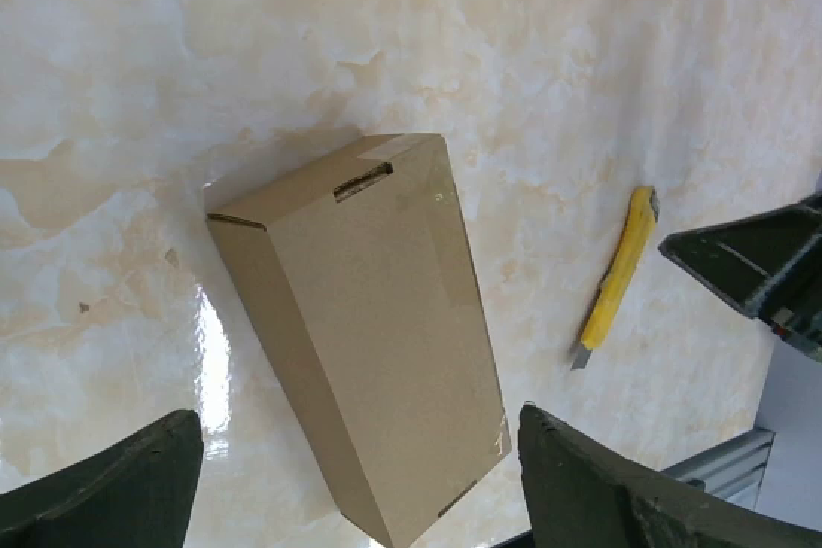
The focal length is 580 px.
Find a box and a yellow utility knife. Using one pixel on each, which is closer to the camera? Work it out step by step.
Box: pixel (347, 256), depth ≈ 22.7 cm
Yellow utility knife: pixel (645, 209), depth ≈ 42.8 cm
Depths: 22.7 < 42.8
Answer: box
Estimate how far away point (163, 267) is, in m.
0.238
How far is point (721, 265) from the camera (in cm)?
33.8
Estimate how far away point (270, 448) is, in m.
0.293
